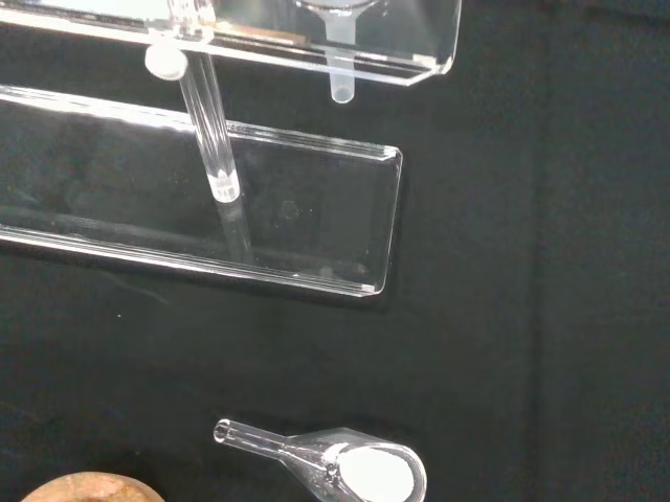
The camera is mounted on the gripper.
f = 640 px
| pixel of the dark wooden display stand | Dark wooden display stand not visible |
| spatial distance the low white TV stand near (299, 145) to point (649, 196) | No low white TV stand in view |
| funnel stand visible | Yes |
